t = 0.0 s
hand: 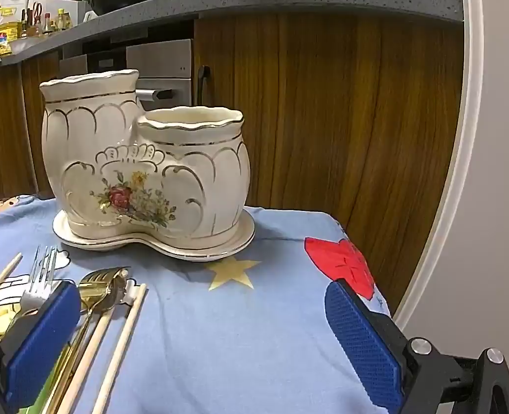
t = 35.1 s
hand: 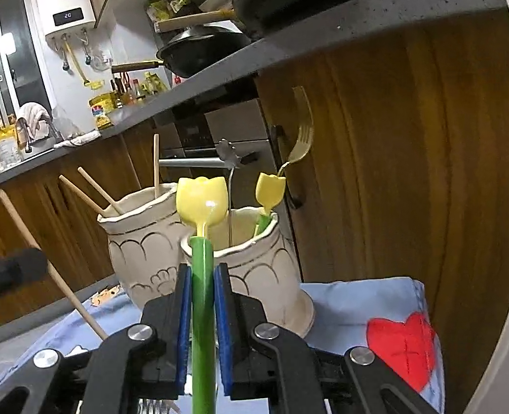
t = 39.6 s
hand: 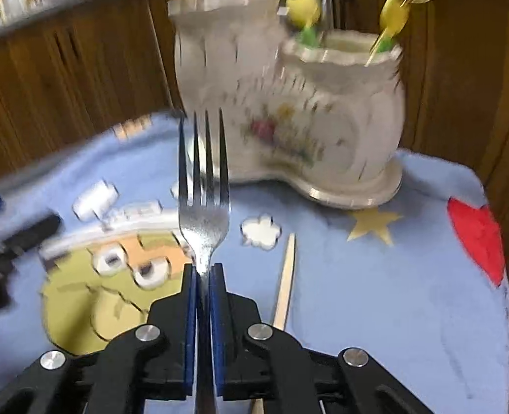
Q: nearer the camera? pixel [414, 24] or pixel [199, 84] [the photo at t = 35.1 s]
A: pixel [414, 24]
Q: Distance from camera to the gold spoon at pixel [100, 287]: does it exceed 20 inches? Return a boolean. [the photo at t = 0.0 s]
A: False
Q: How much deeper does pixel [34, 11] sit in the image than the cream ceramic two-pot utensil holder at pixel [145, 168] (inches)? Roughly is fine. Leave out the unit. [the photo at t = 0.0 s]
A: 35
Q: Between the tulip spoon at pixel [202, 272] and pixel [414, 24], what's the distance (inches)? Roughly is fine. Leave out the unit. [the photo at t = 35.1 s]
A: 12
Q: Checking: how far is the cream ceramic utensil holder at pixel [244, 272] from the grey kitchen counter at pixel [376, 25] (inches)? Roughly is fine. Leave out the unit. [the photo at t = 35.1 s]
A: 11
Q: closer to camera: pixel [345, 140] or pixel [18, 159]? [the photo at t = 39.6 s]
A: pixel [345, 140]
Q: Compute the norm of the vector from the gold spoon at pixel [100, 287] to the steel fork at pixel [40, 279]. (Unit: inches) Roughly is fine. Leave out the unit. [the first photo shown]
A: 3
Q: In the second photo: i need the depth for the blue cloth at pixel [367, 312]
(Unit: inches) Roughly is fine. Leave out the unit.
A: 10
